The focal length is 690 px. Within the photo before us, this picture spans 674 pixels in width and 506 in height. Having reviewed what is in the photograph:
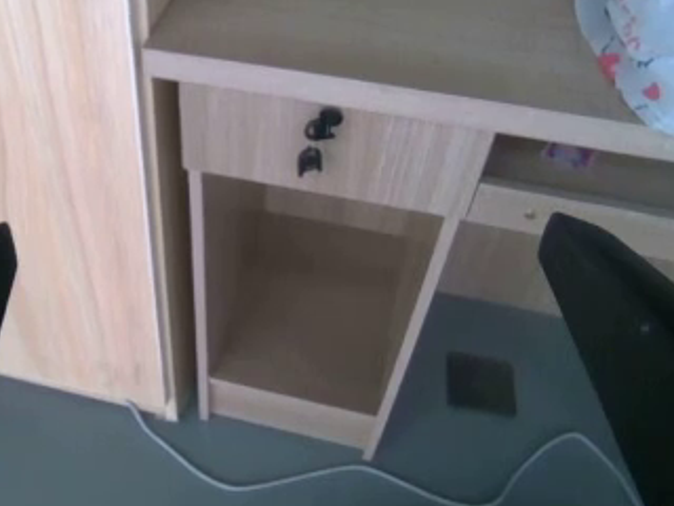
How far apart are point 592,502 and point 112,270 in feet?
2.61

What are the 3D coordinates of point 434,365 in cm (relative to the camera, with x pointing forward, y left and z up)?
(121.8, -15.7, -19.1)

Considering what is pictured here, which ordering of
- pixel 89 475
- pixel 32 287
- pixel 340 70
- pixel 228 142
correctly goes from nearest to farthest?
1. pixel 340 70
2. pixel 228 142
3. pixel 32 287
4. pixel 89 475

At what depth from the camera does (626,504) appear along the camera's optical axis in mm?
1122

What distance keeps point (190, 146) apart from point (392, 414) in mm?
636

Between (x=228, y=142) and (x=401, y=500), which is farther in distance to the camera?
(x=401, y=500)

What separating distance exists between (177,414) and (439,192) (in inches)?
22.60

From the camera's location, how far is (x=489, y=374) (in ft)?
4.01

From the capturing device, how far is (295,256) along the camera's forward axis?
1177mm

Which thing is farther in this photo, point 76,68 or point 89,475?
point 89,475

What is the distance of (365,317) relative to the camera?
1128 mm

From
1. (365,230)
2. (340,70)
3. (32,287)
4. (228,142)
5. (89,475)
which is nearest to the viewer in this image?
(340,70)

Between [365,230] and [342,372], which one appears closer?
[342,372]

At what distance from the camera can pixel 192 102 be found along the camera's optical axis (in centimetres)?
64.2

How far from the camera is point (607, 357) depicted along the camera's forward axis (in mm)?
119

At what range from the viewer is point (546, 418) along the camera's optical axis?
1189 mm

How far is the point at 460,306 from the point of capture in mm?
1303

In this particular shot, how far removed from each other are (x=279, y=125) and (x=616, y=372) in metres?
0.56

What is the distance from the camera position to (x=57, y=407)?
1049mm

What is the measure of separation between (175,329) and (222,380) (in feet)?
0.48

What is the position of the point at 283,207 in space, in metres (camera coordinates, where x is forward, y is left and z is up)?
(1.214, 0.098, 0.078)

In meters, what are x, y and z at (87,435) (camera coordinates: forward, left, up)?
(1.031, 0.389, -0.286)

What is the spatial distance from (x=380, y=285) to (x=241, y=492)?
1.300ft
